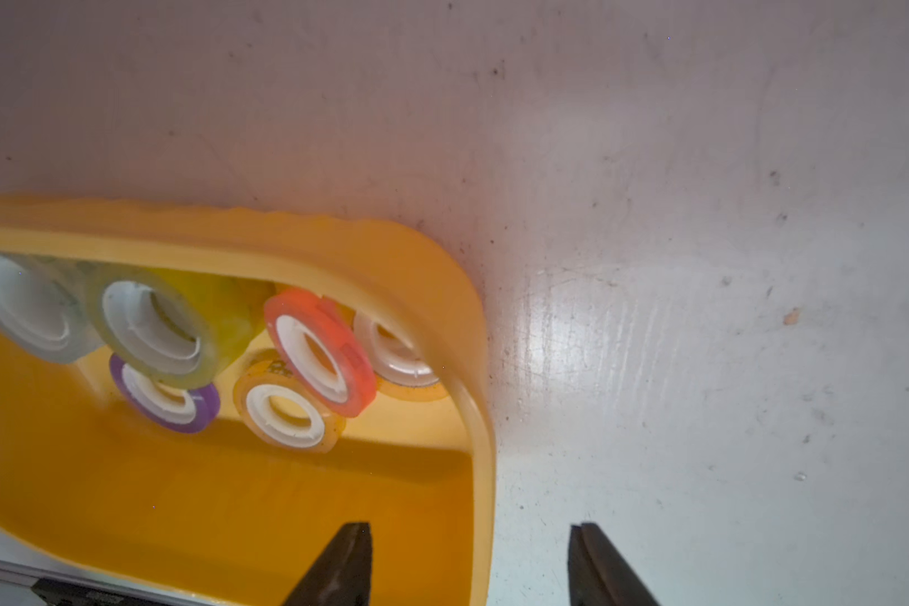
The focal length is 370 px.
> Tell me whether the purple tape roll near (189, 415) sits left of the fingers.
yes
> To line the tool tip up with the red tape roll near (304, 323), do you move up or down in the image?
up
> Determine the axial distance between the fingertips and the purple tape roll near (189, 415). Give it in centimetres.
~9.7 cm
> Could you tell me how far to the left or right the red tape roll near (304, 323) is from the fingers (centimetres)?
left 6.5 cm
> Along the approach direction, how far is the red tape roll near (304, 323) past the fingertips (centimetres)?
~6.0 cm
